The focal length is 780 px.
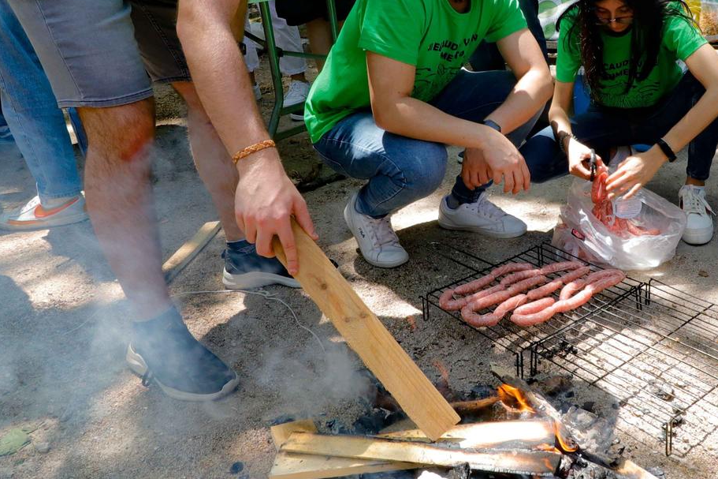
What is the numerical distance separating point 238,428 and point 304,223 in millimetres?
921

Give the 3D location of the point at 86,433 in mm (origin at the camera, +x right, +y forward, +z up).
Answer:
(-827, 2788, -597)

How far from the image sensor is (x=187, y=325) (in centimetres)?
330

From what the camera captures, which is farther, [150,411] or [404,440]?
[150,411]

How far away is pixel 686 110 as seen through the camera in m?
3.42

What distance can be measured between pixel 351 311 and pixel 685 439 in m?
1.12

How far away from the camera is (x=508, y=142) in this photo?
303 cm

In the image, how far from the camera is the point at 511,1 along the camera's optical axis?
3.34m

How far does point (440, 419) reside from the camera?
220cm

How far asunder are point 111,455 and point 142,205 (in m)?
0.76

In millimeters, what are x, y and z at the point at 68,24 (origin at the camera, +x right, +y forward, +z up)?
(-823, 2449, 636)

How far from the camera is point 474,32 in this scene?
3.27 metres

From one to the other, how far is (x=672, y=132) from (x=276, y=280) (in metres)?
1.84

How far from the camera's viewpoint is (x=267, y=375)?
2928mm

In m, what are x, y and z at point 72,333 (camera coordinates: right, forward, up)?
(-1.07, 3.40, -0.35)

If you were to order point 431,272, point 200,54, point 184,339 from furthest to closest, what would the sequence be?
1. point 431,272
2. point 184,339
3. point 200,54

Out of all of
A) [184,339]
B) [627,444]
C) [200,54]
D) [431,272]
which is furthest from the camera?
[431,272]

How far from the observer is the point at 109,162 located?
103 inches

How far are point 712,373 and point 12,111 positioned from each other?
345cm

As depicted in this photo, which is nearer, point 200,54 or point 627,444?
point 200,54

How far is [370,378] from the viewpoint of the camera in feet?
9.14

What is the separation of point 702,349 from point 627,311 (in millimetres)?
350

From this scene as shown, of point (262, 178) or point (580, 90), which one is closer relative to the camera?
point (262, 178)
